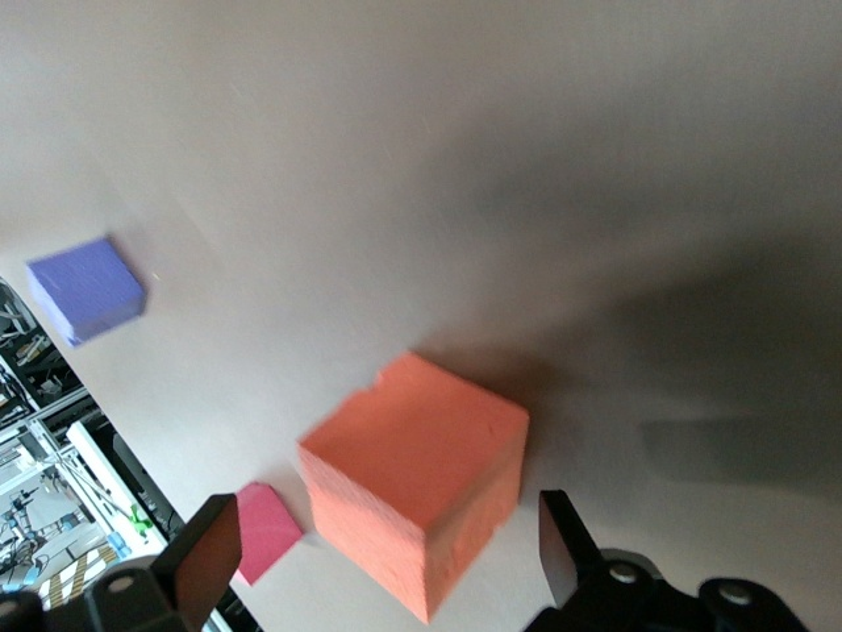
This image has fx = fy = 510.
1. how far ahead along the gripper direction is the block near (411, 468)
0.7 cm
